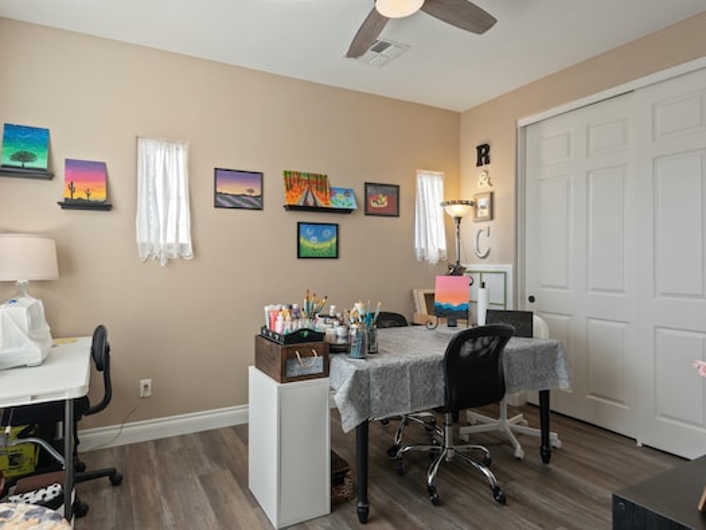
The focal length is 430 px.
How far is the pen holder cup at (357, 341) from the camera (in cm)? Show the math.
Opposite edges: (358, 323), (358, 359)
True size ~ 19.0 cm
Apparent size = 359 - 323 = 36 px
Depth = focal length * true size / apparent size = 430 * 19.0 / 36 = 226.9 cm
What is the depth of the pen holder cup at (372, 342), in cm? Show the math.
Opposite edges: (371, 326), (372, 354)
True size ~ 15.2 cm
Apparent size = sqrt((372 - 371)**2 + (354 - 326)**2) = 28 px
Depth = focal length * true size / apparent size = 430 * 15.2 / 28 = 233.4 cm
